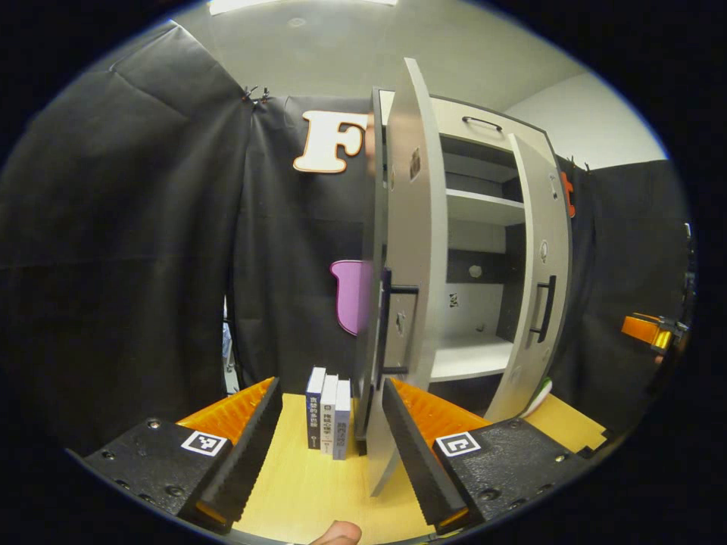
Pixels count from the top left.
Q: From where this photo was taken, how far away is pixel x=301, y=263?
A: 29.7 in
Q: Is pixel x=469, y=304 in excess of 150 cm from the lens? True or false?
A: false
